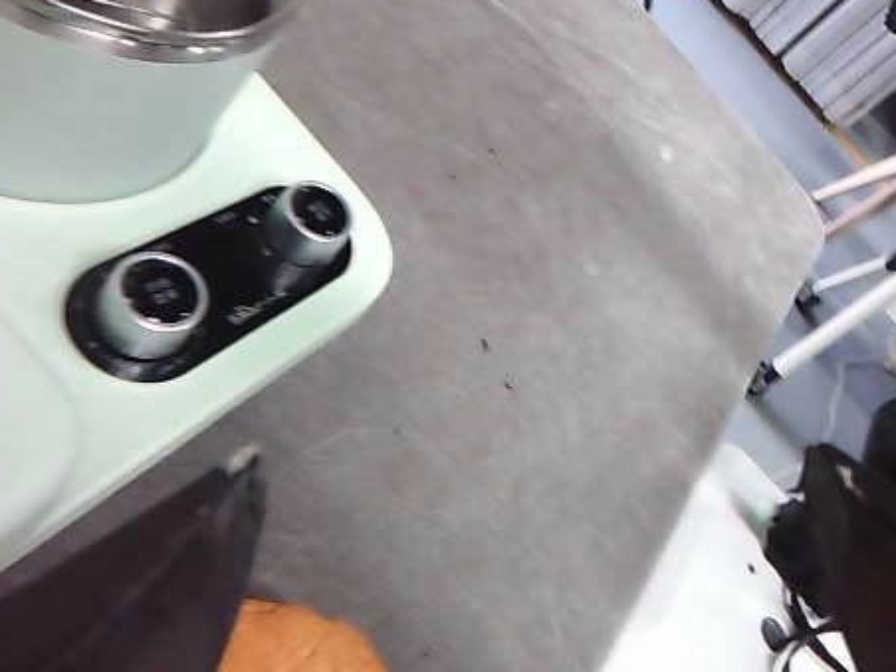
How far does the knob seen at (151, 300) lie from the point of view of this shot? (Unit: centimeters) Approximately 31.2 cm
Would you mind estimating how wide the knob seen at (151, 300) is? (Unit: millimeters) Approximately 32 mm
